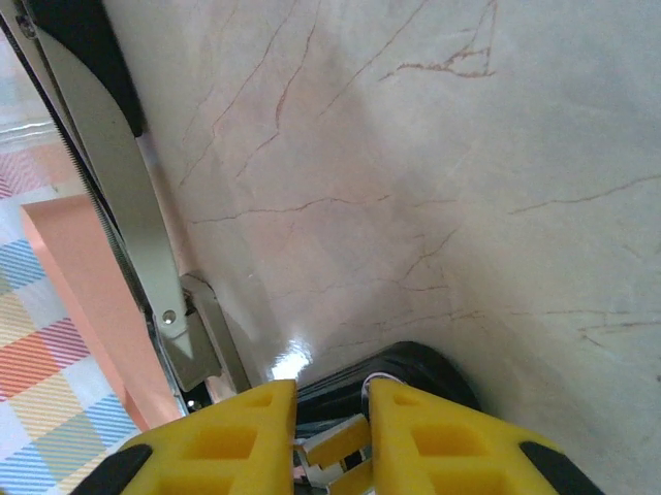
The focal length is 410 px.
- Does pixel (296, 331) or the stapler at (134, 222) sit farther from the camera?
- The stapler at (134, 222).
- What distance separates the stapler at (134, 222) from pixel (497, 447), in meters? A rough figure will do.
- 0.16 meters.
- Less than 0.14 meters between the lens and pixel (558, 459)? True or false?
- True.
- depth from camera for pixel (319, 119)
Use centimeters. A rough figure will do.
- 9 centimeters.
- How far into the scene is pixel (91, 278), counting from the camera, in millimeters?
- 239 millimeters.
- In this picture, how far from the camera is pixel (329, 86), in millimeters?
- 88 millimeters.
